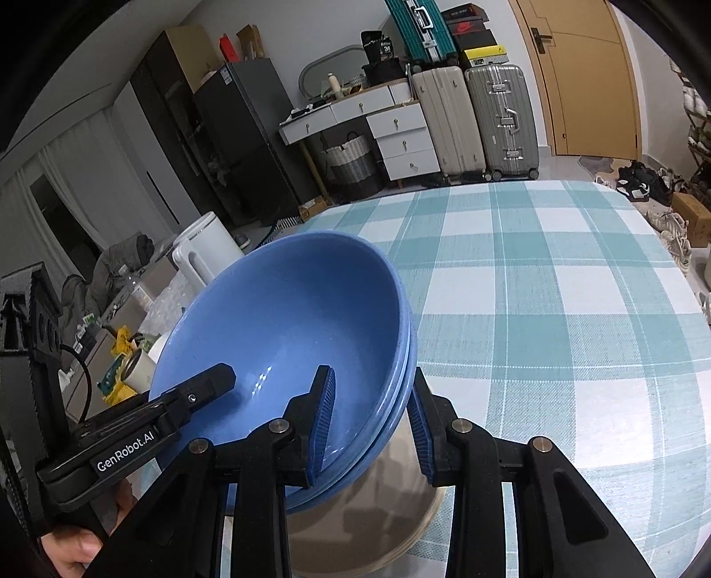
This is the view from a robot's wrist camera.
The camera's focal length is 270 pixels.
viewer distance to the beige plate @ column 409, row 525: 5.1 in
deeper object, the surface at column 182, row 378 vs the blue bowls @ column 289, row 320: the blue bowls @ column 289, row 320
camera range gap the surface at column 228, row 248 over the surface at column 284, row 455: 20.6 in
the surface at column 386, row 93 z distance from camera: 49.1 in
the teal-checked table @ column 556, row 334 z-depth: 8.0 in
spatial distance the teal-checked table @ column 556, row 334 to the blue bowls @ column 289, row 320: 9.1 in
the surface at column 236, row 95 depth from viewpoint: 52.5 in
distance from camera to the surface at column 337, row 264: 6.8 in
